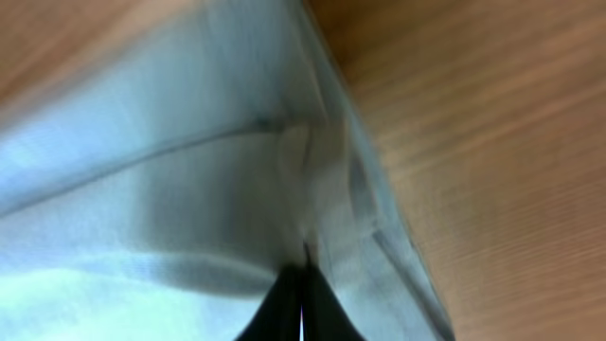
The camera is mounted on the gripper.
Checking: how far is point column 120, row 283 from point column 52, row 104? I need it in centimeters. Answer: approximately 7.3 cm
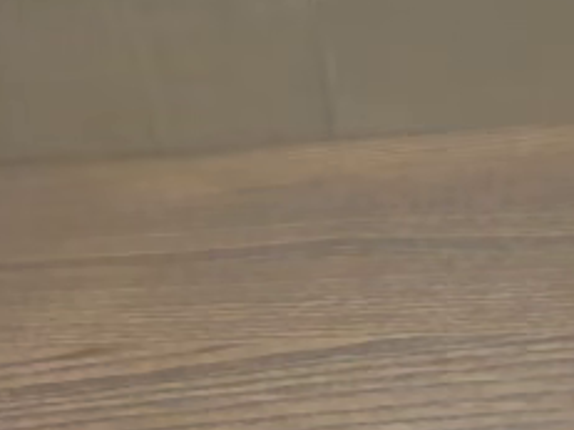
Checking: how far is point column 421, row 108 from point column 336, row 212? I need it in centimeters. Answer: approximately 13.1 cm
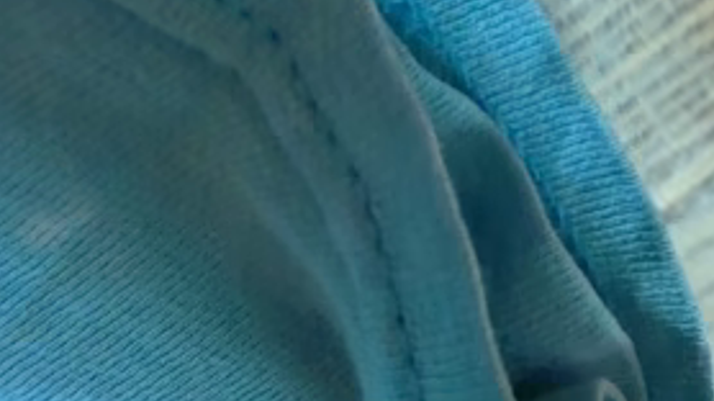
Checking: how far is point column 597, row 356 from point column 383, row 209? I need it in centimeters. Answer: approximately 3.5 cm
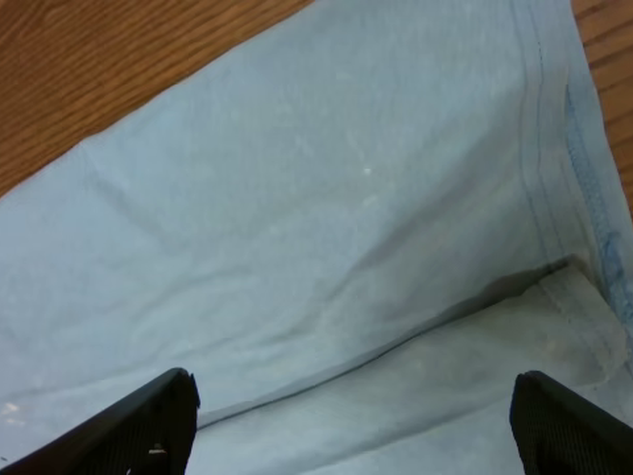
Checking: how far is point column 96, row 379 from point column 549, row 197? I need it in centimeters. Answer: approximately 28.6 cm
